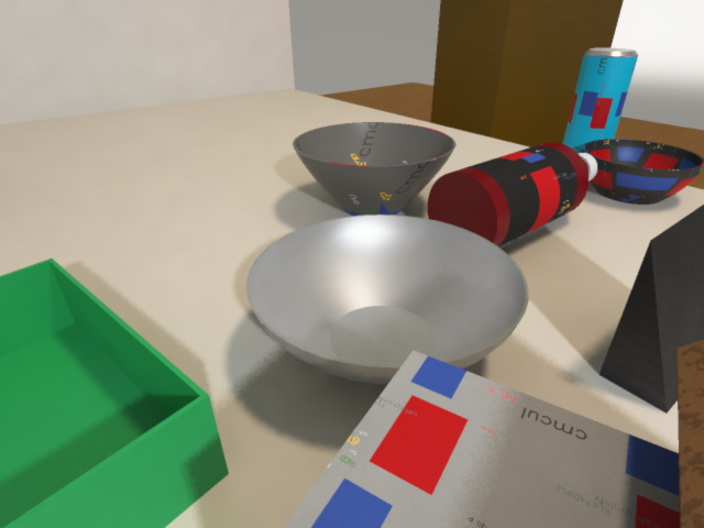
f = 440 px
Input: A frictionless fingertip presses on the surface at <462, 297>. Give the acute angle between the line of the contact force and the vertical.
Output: 43°
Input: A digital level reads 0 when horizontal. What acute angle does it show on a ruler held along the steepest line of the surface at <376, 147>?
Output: 56°
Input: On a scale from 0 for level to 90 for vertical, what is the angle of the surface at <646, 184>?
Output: 68°
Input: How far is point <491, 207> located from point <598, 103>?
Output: 11.0 in
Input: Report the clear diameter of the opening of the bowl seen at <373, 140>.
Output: 5.8 in
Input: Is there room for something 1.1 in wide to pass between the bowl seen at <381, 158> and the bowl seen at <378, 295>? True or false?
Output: true
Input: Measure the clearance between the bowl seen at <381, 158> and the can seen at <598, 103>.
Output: 7.4 in
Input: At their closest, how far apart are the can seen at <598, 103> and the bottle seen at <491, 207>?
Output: 3.3 in
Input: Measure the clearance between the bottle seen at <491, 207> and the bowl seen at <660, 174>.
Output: 0.4 in
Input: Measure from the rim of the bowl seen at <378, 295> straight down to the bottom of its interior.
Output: 1.9 in
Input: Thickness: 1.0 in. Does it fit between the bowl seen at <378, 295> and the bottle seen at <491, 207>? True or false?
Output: true
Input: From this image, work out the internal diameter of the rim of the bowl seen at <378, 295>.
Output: 5.9 in
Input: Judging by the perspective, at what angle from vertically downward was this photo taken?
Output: 59°
